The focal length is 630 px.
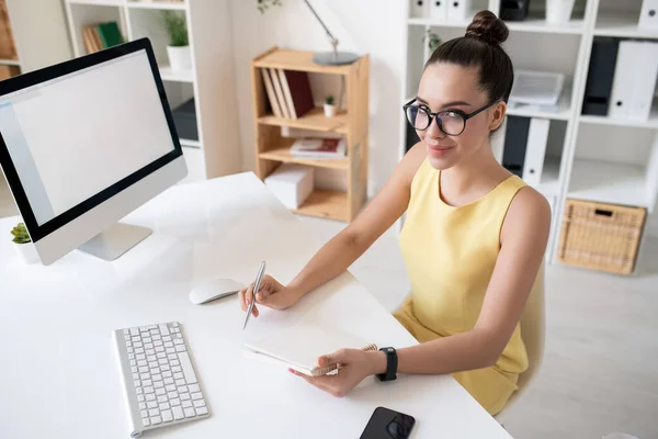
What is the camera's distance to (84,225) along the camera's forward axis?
154 centimetres

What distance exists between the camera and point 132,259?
1.64 metres

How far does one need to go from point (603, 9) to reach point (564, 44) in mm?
214

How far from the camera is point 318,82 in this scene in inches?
132

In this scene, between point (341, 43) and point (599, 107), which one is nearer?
point (599, 107)

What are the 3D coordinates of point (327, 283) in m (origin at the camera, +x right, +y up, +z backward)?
(0.00, -0.16, -1.52)

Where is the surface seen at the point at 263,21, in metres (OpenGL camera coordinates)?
(-0.35, 1.05, -3.33)

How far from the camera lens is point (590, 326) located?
2543 mm

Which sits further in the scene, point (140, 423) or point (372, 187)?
point (372, 187)

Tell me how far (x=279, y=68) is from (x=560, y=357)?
5.99 ft

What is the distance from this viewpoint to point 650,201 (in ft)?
8.96

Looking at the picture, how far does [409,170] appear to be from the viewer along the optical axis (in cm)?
162

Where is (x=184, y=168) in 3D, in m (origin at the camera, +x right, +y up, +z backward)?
(-0.43, 0.15, -1.86)

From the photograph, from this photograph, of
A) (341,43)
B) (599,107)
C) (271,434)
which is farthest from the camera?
(341,43)

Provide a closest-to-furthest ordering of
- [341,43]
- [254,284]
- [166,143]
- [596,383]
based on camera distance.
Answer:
[254,284] → [166,143] → [596,383] → [341,43]

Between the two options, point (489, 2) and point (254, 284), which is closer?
point (254, 284)

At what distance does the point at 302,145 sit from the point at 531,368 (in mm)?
2035

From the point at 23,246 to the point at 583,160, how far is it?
2567mm

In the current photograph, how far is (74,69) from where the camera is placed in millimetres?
1490

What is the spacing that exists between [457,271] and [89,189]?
915mm

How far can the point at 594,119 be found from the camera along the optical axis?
267 cm

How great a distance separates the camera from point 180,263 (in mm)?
1624

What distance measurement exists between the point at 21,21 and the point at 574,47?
2768mm
